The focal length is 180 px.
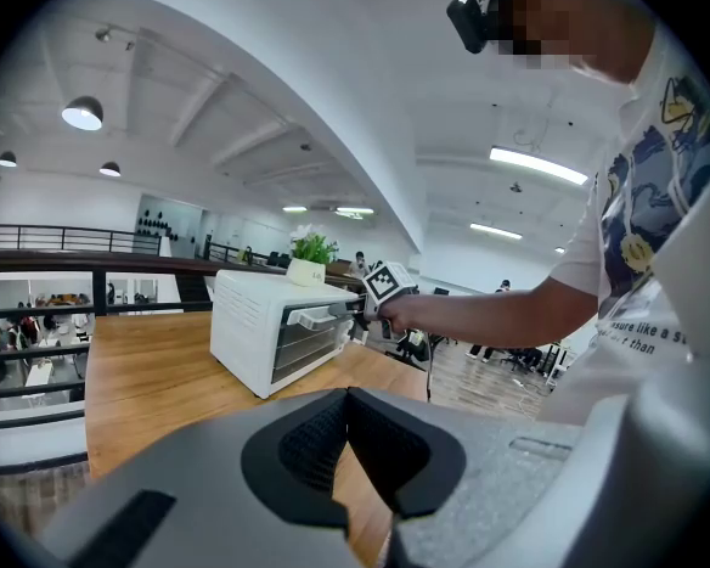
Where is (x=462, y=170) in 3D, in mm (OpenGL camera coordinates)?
(2065, 2180, -2968)

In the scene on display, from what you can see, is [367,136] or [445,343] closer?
[367,136]

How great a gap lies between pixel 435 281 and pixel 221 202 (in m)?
7.101

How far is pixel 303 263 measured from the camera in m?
0.542

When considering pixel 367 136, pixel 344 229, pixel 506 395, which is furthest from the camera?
pixel 344 229

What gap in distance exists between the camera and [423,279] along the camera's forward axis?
5.479 meters

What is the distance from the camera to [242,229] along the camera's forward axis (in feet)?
18.399

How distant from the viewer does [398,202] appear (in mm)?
2900

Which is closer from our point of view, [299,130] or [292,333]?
[292,333]

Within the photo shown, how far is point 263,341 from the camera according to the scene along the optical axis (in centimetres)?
35.8

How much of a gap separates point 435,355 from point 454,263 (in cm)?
309.0

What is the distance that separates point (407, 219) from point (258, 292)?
12.119 feet

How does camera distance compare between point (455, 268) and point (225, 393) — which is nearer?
point (225, 393)

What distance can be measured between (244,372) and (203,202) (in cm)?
634.8

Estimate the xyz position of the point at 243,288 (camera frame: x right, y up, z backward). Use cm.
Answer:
(-25.9, -1.0, -38.6)

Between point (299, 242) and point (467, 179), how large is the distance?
4114 millimetres

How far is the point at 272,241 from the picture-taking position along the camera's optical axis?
19.620 feet

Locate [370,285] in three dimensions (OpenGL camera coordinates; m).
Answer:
(0.031, -0.002, -0.377)

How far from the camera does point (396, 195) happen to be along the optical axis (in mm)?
2798

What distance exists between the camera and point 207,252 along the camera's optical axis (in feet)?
15.087

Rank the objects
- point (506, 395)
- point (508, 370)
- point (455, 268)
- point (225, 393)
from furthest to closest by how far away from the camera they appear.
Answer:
point (455, 268), point (508, 370), point (506, 395), point (225, 393)

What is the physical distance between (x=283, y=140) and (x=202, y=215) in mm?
3574

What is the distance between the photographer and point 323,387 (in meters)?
0.526
